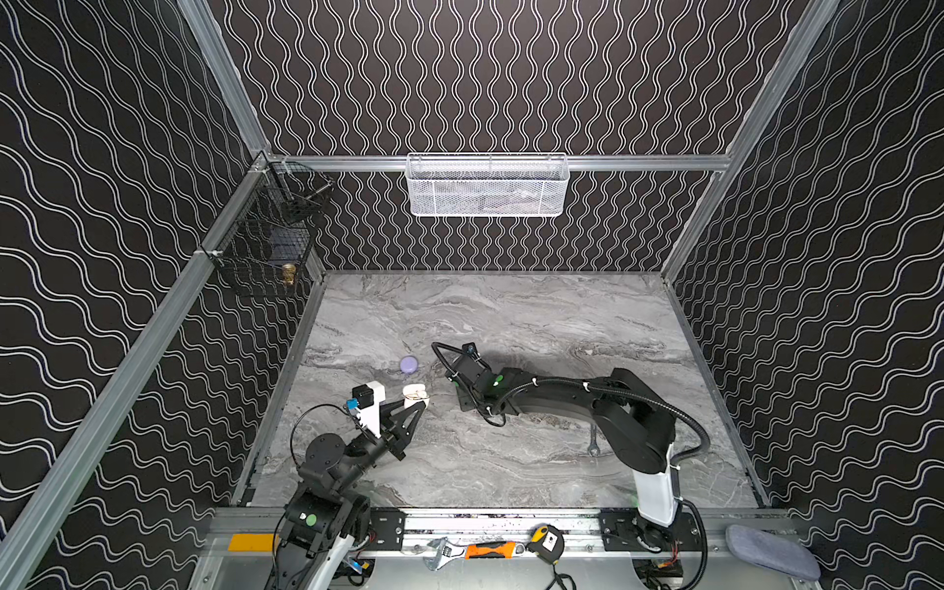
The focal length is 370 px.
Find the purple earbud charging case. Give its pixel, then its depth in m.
(409, 365), 1.004 m
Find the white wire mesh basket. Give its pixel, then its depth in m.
(445, 185), 1.039 m
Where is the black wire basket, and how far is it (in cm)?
(265, 246), 95.6 cm
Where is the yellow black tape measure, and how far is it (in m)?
(546, 542), 0.722 m
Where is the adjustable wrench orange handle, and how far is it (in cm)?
(448, 552), 73.4 cm
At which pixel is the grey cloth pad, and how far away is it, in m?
(774, 552), 0.713 m
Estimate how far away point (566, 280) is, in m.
1.216
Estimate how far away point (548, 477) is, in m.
0.834
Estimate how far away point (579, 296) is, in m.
1.169
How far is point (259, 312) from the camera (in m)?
0.944
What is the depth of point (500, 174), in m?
0.602
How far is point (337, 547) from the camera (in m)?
0.629
